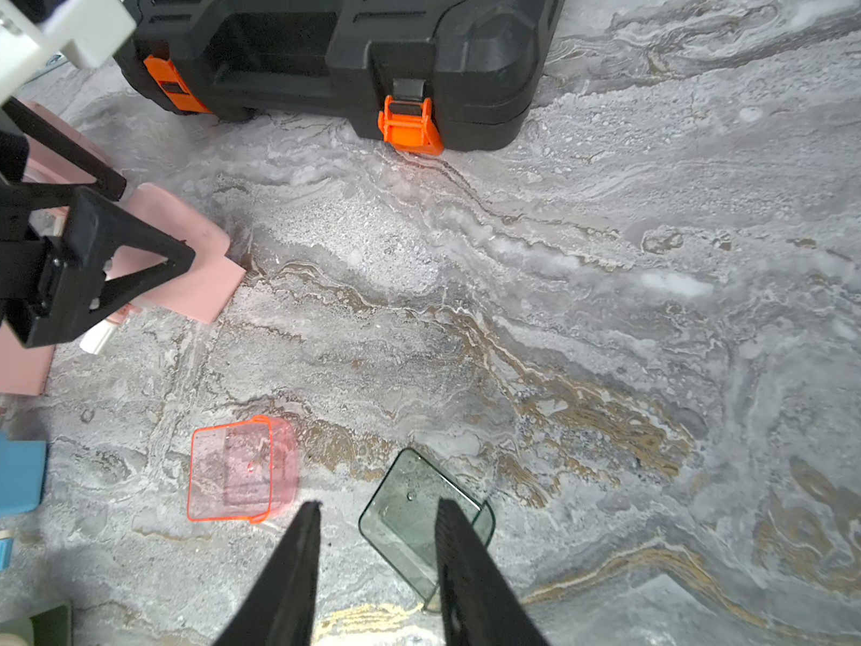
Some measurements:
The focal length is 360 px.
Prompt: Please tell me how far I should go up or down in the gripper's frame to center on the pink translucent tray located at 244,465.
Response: 10.9 cm down

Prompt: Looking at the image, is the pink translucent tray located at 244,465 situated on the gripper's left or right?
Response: left

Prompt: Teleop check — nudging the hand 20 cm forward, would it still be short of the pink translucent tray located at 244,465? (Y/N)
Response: N

